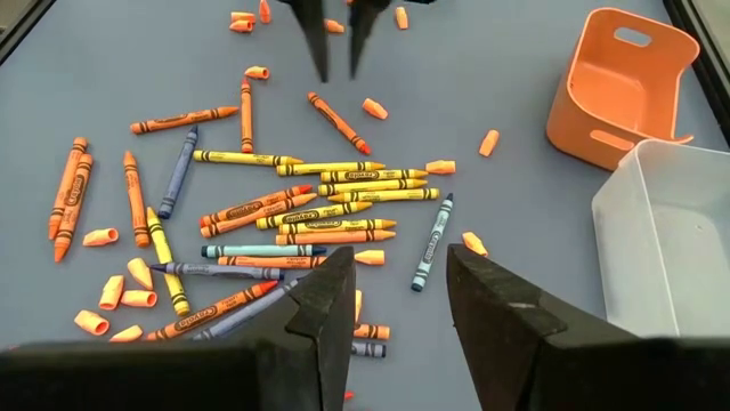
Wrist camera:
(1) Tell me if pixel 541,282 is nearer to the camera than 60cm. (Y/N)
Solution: Y.
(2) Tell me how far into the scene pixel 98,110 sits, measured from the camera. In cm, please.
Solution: Its depth is about 33.6cm.
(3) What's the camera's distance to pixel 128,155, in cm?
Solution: Its depth is about 30.8cm.
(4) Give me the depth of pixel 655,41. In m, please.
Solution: Looks like 0.364m.
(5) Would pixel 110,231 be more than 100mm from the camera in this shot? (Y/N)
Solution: Y.
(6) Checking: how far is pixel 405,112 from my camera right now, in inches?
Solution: Around 14.1in.
